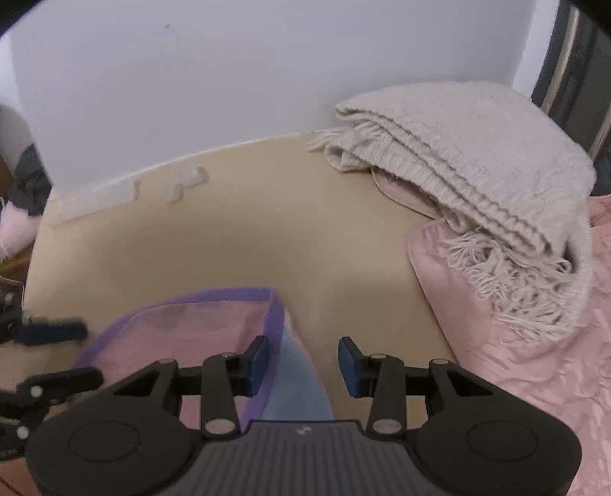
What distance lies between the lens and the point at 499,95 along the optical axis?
25.1 centimetres

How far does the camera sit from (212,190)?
26.4 cm

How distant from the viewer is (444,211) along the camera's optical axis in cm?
25.0

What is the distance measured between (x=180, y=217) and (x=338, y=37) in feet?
0.935

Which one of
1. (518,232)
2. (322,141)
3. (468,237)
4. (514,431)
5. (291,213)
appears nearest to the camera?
(514,431)

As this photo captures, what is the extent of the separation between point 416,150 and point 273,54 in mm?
194

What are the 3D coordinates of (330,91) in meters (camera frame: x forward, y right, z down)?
(0.318, 0.033, -0.244)

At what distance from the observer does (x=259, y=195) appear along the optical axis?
0.860 feet

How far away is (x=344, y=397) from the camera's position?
0.157 m

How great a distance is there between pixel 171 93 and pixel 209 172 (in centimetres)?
10.4

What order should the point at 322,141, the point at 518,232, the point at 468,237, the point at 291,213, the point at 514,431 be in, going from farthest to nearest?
the point at 322,141 → the point at 291,213 → the point at 468,237 → the point at 518,232 → the point at 514,431

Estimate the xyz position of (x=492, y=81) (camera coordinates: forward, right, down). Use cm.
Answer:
(40.2, 40.8, -42.4)

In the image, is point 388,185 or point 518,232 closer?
point 518,232

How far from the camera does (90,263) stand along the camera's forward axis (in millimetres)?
198

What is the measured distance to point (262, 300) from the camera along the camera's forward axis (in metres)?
0.192

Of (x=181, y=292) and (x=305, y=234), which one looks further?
(x=305, y=234)

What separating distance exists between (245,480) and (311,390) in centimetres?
12.3

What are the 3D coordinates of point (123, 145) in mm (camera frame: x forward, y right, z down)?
(247, -205, -147)

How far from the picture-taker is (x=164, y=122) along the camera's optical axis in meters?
0.256

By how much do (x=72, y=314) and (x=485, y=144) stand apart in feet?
1.270

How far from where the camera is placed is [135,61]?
0.602ft

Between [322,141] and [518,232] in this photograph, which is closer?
[518,232]

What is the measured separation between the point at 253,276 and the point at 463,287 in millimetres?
163
